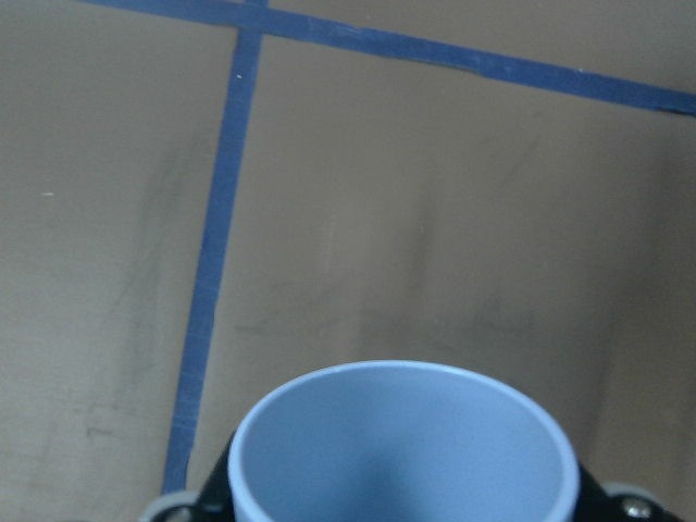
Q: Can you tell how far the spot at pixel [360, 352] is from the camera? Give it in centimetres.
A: 20.1
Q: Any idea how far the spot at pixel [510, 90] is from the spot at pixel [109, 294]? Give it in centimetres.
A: 17.6
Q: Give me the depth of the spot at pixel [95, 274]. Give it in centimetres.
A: 19.7
